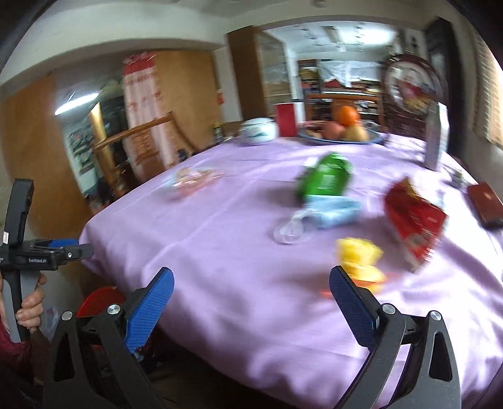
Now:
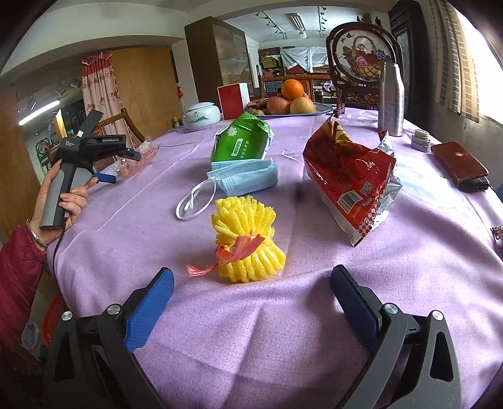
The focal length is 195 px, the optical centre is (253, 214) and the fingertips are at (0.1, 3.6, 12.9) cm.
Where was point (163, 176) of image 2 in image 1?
[243, 194]
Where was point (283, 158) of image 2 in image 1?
[353, 192]
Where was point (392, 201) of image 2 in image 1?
[439, 241]
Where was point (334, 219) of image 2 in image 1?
[400, 251]
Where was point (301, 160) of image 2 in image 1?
[371, 198]
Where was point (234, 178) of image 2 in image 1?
[331, 213]
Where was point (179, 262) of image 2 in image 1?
[301, 283]
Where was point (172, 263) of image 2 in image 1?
[295, 284]
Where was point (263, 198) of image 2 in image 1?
[351, 231]
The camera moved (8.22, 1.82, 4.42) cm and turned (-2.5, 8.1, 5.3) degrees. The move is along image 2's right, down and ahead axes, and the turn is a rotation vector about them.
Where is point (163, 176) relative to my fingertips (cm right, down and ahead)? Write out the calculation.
In image 1: (243, 194)
Lens distortion: too large to triangulate
Estimated depth ~ 30.7 cm
Right of the camera ~ -15.6 cm
Down from the camera ~ -6.6 cm
Offset = (right, down, depth) - fingertips = (-15.6, -6.6, 30.7) - (0.1, 3.6, 12.9) = (-15.7, -10.2, 17.8) cm
Between the fingers? no
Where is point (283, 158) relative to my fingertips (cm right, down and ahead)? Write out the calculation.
In image 1: (353, 192)
Lens distortion: too large to triangulate
Estimated depth ~ 29.1 cm
Right of the camera ~ 4.6 cm
Down from the camera ~ -8.7 cm
Offset = (right, down, depth) - fingertips = (4.6, -8.7, 29.1) - (0.1, 3.6, 12.9) = (4.5, -12.3, 16.2) cm
Between the fingers? no
